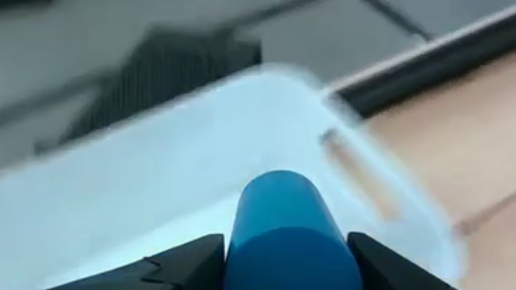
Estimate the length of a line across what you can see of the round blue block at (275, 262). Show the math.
Actual size ≈ 2.6 cm
Edge pixels: (226, 262), (355, 262)
Size in the image = 355 - 226 = 129 px
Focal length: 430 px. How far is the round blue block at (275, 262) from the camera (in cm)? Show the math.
Distance = focal length * actual size / size in the image = 430 * 2.6 / 129 = 8.7 cm
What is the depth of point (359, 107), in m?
0.296
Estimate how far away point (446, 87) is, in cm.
31.8
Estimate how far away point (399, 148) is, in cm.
28.6
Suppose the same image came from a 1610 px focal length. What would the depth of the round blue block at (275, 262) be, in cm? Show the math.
Distance = focal length * actual size / size in the image = 1610 * 2.6 / 129 = 32.4 cm
